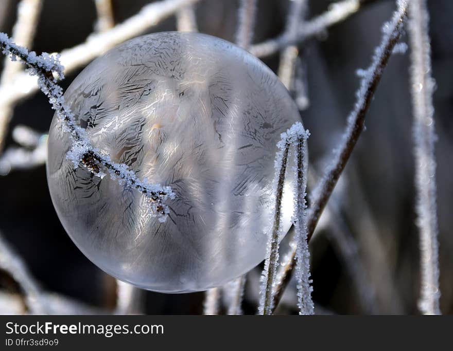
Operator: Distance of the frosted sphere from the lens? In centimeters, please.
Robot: 12.4
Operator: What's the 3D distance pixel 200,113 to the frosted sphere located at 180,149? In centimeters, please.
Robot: 0.7
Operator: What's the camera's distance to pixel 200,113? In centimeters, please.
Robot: 12.6
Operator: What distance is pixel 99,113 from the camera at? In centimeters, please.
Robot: 12.8
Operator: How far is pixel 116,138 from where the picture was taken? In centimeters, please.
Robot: 12.6
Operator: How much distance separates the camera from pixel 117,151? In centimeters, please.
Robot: 12.6
